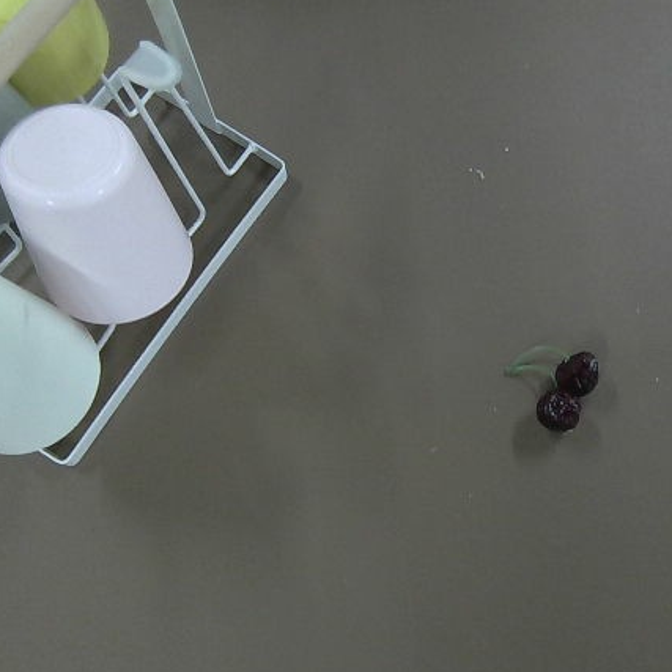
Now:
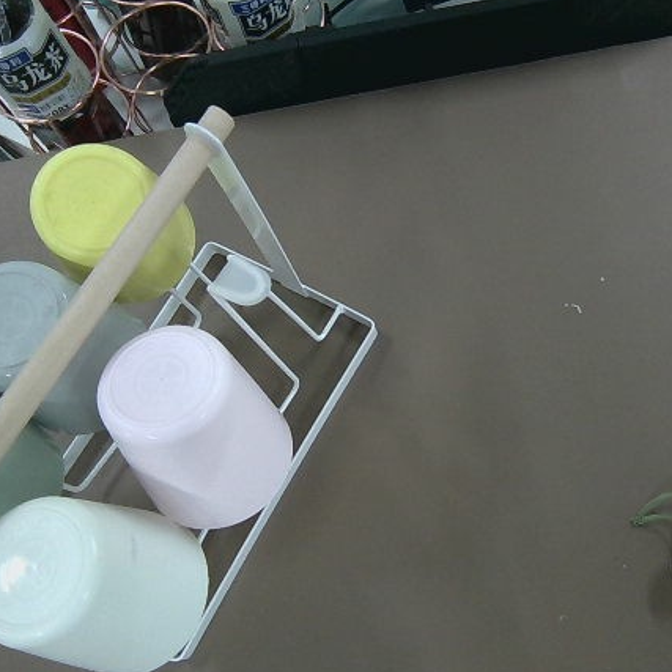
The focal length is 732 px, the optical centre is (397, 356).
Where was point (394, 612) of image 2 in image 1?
[278, 434]
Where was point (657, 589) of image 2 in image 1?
[521, 430]
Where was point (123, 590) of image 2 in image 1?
[12, 350]
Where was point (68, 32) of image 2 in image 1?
out of view
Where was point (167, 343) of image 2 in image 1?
[71, 118]
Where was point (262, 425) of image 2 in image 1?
[162, 222]
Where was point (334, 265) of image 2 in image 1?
[250, 105]
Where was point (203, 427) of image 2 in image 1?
[103, 201]
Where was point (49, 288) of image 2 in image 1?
out of view
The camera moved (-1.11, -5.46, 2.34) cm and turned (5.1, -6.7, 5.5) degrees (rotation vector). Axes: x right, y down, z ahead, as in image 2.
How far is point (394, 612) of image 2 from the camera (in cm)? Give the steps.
Same point in image 1: (278, 434)
Lens distortion: small
With the camera's turn undone = (278, 434) rotated by (-5.1, 6.7, -5.5) degrees = (375, 506)
Disparity in y = 506 − 612 = -106 px
Pixels from centre = 506 − 356 = 150 px
Depth = (focal length × move down − pixels from centre × move ahead) ÷ disparity = (732 × (-5.46) − 150 × 2.34) ÷ (-106) = (-3996.72 − 351) ÷ (-106) = -4347.72 ÷ (-106) = 41.0 cm
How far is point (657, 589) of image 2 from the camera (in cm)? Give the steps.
Same point in image 1: (521, 430)
Lens distortion: small
With the camera's turn undone = (521, 430) rotated by (-5.1, 6.7, -5.5) degrees = (623, 483)
Disparity in y = 483 − 589 = -106 px
Pixels from centre = 483 − 356 = 127 px
Depth = (focal length × move down − pixels from centre × move ahead) ÷ disparity = (732 × (-5.46) − 127 × 2.34) ÷ (-106) = (-3996.72 − 297.18) ÷ (-106) = -4293.9 ÷ (-106) = 40.5 cm
